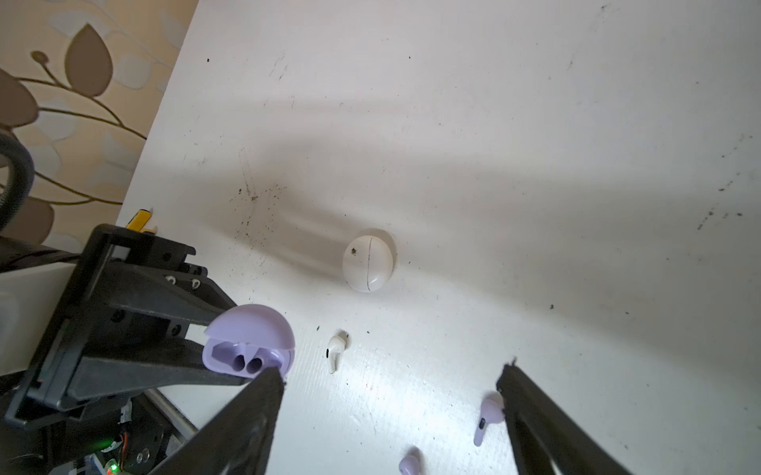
Prompt: Someone wants to drag the white earbud at column 337, row 345 to the lilac earbud at column 492, row 416. Do they drag it right or left in the picture?
Response: right

Prompt: gripper goes 5.1 cm forward, fingertips short of the white earbud at column 337, row 345?
Response: yes

Prompt: To move toward the lilac earbud at column 492, row 416, should the gripper go up or down in the image?
Response: down

